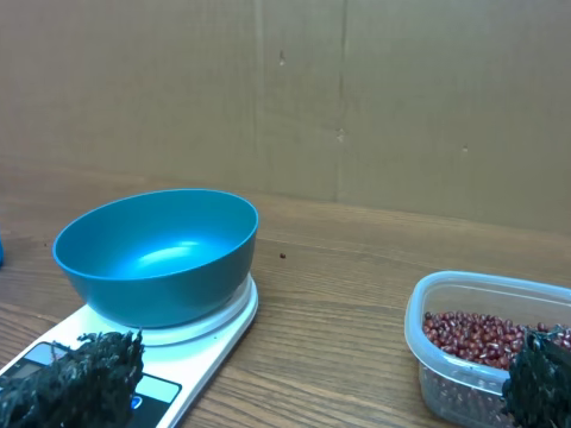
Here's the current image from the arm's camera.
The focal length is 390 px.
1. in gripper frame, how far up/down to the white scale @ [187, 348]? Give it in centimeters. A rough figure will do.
Move 16 cm down.
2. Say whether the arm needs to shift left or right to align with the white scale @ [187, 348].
I'd say left.
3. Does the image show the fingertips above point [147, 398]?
Yes.
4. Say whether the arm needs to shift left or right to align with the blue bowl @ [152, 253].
I'd say left.
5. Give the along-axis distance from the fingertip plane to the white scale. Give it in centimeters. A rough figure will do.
Around 17 cm forward.
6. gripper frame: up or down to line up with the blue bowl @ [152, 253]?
You'd move down.
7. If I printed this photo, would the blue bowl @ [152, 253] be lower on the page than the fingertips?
No.
